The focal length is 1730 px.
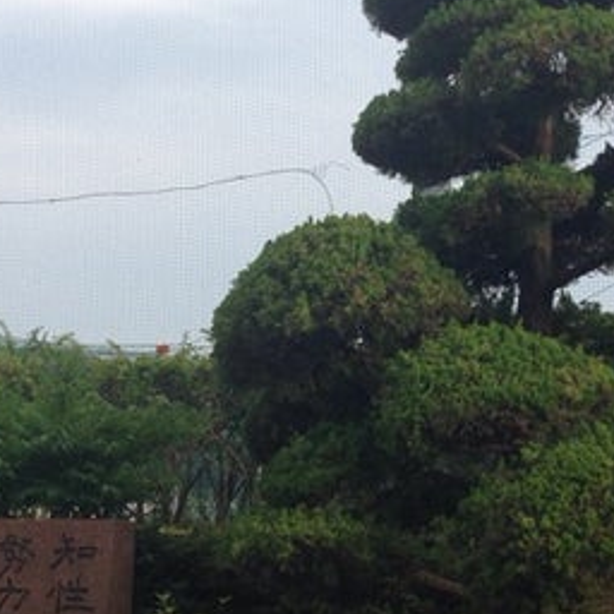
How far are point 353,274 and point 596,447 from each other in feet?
5.82

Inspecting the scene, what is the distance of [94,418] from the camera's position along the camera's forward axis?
1282 cm

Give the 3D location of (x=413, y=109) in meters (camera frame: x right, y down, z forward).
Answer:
(0.67, -1.23, 10.75)

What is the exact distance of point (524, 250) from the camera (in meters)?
10.7

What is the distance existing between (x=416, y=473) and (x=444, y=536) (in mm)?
556

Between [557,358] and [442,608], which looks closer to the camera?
[557,358]

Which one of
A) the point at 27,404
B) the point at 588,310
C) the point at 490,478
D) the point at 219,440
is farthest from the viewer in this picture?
the point at 219,440

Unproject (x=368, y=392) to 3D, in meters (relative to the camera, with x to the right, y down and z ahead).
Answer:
(0.36, 0.51, 10.25)

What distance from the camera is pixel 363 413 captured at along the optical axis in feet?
34.2

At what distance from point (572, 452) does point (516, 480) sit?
0.32 metres

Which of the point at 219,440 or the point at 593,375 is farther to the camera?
the point at 219,440

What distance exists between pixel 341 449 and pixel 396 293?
99 centimetres

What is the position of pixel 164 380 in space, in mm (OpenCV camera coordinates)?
(-1341, 688, 16265)

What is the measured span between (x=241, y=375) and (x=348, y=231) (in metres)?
1.09

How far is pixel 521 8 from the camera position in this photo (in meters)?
10.3

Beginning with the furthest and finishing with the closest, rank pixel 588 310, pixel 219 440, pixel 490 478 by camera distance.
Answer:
pixel 219 440 → pixel 588 310 → pixel 490 478

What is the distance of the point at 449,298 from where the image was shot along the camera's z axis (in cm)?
991

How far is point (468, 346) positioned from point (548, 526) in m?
1.24

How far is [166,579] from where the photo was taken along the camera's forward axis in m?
12.3

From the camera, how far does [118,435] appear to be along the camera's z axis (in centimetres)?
1275

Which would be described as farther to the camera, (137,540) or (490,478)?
(137,540)

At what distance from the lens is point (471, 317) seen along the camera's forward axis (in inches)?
417

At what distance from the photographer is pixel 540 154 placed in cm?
1075
